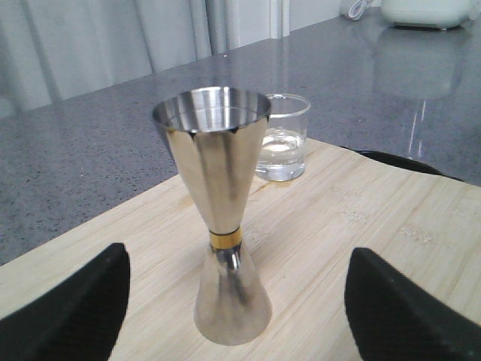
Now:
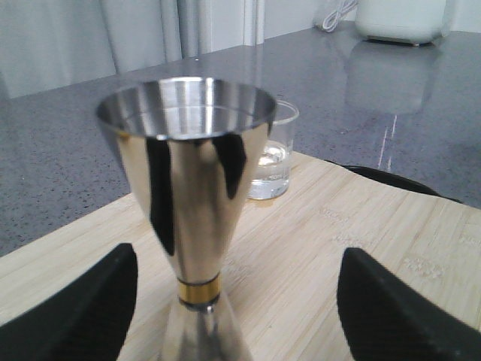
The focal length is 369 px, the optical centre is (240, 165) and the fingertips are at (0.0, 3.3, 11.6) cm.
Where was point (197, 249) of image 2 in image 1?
[221, 209]
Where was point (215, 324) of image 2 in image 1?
[237, 265]
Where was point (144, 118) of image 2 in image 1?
[182, 117]
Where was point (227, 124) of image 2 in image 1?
[239, 120]
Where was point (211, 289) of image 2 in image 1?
[233, 238]
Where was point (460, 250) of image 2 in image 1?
[452, 220]
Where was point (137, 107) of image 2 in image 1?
[177, 110]
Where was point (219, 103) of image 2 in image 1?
[233, 105]
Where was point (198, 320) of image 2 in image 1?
[225, 261]
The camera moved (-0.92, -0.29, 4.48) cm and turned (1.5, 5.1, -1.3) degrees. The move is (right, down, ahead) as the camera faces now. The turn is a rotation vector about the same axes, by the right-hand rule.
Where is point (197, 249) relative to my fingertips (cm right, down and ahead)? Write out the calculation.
Match in image 1: (221, 209)
Lens distortion: small
With the camera's turn undone = (221, 209) rotated by (-1.5, -5.1, 1.3) degrees = (187, 218)
Disparity in y = 218 − 249 = -31 px
Pixels from centre = 218 − 165 = 53 px
Depth = (focal length × move down − pixels from centre × move ahead) ÷ disparity = (369 × (-0.29) − 53 × 4.48) ÷ (-31) = (-107.01 − 237.44) ÷ (-31) = -344.45 ÷ (-31) = 11.1 cm
Right of the camera = (x − centre x) × depth ÷ focal length = (197 − 240) × 11.1 ÷ 369 = -1.3 cm
Down from the camera = (y − centre y) × depth ÷ focal length = (249 − 165) × 11.1 ÷ 369 = 2.5 cm
Offset = (right, down, depth) − fingertips = (-1.3, 2.5, 11.1) − (0.0, 3.3, 11.6) = (-1.3, -0.8, -0.5) cm
Would closing now pinch that exact spot? yes
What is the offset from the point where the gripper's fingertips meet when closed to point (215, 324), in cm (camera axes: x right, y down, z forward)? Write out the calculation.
Match in image 1: (237, 265)
Lens distortion: small
With the camera's turn undone = (237, 265) rotated by (-1.5, -5.1, 1.3) degrees = (201, 276)
Disparity in y = 276 − 324 = -48 px
Pixels from centre = 276 − 165 = 111 px
Depth = (focal length × move down − pixels from centre × move ahead) ÷ disparity = (369 × (-0.29) − 111 × 4.48) ÷ (-48) = (-107.01 − 497.28) ÷ (-48) = -604.29 ÷ (-48) = 12.6 cm
Right of the camera = (x − centre x) × depth ÷ focal length = (215 − 240) × 12.6 ÷ 369 = -0.9 cm
Down from the camera = (y − centre y) × depth ÷ focal length = (324 − 165) × 12.6 ÷ 369 = 5.4 cm
Offset = (right, down, depth) − fingertips = (-0.9, 5.4, 12.6) − (0.0, 3.3, 11.6) = (-0.9, 2.1, 1.0) cm
Would closing now pinch that exact spot? no
